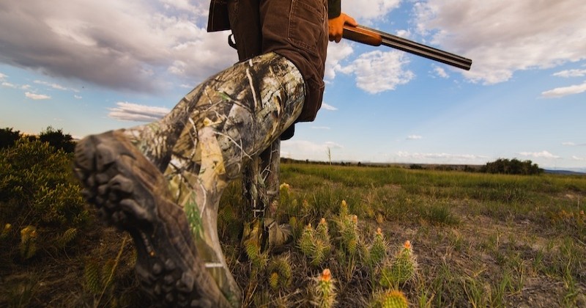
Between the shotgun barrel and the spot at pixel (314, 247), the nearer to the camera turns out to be the spot at pixel (314, 247).
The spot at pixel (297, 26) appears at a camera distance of 82.0 centimeters.
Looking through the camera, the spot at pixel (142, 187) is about 56.3 centimeters away.
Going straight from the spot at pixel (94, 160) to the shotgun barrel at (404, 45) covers 176.9 centimeters.
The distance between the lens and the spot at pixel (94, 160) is 54.7 centimeters.
